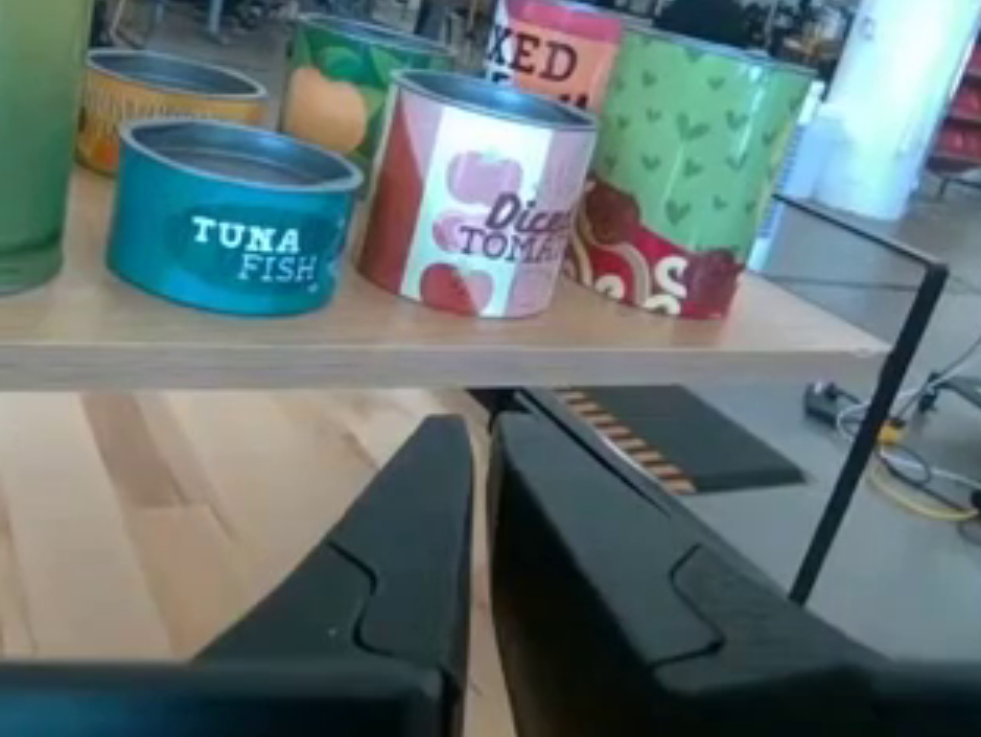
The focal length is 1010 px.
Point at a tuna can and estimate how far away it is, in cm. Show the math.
Position in the image: (236, 214)
Edges: (113, 201), (349, 234)
Size in pixels = √((349 − 113)² + (234 − 201)²) = 238 px
Actual size ≈ 6.5 cm
Depth = focal length × actual size ÷ size in pixels = 1010 × 6.5 ÷ 238 = 27.6 cm
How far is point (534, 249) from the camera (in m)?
0.308
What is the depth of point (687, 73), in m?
0.328
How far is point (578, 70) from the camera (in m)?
0.424
